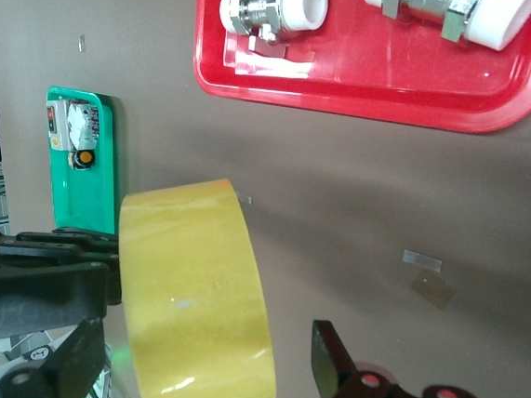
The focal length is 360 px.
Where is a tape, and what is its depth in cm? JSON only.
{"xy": [199, 335], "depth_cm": 16.3}
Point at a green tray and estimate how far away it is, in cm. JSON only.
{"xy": [81, 192], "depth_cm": 77.8}
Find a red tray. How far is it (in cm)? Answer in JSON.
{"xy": [370, 65], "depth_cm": 30.6}
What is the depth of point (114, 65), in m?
0.604
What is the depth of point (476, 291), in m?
0.279
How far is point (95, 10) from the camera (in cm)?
62.1
